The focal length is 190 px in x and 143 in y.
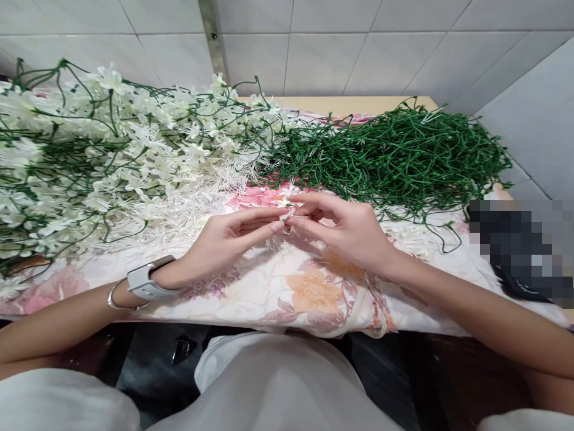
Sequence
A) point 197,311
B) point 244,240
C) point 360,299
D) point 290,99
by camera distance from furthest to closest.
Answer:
point 290,99 → point 360,299 → point 197,311 → point 244,240

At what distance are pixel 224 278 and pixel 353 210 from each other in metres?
0.188

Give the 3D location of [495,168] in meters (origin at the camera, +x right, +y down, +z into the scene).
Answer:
(0.320, -0.096, 0.348)

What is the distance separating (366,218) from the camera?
0.180 m

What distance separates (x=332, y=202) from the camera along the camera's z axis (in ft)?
0.623

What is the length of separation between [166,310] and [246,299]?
0.320 ft

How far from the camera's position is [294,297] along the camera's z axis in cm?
23.4

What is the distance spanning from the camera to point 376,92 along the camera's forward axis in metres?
0.517

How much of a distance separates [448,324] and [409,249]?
114mm

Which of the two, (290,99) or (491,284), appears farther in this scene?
(290,99)

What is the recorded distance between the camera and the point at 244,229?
21.6 centimetres

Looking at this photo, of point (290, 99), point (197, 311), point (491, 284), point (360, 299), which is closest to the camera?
point (197, 311)

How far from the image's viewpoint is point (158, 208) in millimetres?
232

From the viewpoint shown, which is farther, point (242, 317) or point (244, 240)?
point (242, 317)

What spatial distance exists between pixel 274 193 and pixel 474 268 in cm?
29.8

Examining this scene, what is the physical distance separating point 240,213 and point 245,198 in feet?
0.400

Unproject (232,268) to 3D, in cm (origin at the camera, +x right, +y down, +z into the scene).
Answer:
(-7.4, 9.4, 24.4)

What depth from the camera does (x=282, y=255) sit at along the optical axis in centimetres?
25.9

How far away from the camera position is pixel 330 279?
0.817ft

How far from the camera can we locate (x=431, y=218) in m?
0.319

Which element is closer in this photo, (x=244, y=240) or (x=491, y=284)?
(x=244, y=240)

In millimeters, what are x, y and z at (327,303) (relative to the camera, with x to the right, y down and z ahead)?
(46, 137, 234)

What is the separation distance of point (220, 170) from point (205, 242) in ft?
0.567
